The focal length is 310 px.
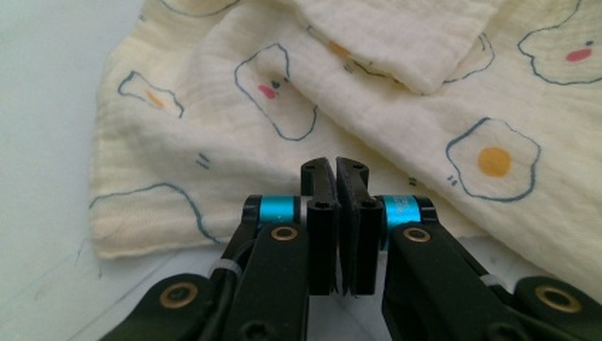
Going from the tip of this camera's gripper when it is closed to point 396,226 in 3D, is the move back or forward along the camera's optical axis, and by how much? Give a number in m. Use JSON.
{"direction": "back", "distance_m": 0.041}

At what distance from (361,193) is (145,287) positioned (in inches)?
3.17

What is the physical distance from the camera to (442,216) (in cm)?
9.8

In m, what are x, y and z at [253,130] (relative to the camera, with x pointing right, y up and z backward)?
(-0.018, 0.015, -0.115)

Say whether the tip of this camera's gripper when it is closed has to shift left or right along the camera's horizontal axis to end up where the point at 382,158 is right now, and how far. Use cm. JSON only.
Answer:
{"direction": "right", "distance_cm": 2.0}

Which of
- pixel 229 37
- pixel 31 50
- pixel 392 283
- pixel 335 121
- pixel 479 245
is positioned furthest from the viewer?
pixel 31 50

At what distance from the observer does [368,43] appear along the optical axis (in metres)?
0.127

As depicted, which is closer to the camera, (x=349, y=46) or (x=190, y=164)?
(x=190, y=164)

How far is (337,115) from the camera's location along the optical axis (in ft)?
0.369

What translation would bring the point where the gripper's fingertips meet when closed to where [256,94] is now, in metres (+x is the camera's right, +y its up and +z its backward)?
(-0.028, 0.039, -0.014)

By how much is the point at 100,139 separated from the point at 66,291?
0.175 feet

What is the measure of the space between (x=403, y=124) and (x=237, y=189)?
6.1cm

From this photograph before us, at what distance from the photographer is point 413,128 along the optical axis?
0.107m

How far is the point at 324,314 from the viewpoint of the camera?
0.099m

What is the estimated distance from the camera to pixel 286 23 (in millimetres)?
143

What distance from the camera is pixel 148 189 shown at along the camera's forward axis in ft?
0.331

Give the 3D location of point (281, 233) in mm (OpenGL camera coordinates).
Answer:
(-4, -14, -70)

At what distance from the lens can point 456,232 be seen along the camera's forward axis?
0.313 feet

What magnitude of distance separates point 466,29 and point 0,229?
0.205 meters

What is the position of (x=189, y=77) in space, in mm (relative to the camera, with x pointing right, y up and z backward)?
(-49, 41, -134)

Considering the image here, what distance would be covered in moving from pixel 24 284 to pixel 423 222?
132 mm

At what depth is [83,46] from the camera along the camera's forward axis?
0.163m

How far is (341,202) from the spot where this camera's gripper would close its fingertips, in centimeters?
2.9

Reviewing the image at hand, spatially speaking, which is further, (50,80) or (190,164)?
(50,80)

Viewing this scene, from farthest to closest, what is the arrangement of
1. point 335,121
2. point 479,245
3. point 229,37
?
point 229,37 > point 335,121 > point 479,245

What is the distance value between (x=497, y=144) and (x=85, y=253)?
0.488 ft

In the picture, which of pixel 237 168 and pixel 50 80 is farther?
pixel 50 80
